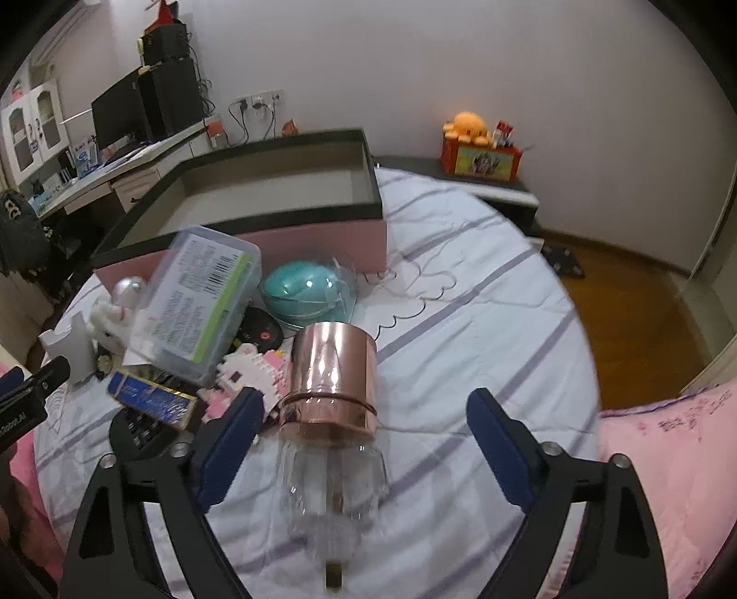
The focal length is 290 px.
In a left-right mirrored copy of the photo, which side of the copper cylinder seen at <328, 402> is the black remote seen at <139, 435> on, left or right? Right
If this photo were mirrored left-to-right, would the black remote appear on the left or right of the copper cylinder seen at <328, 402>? Right
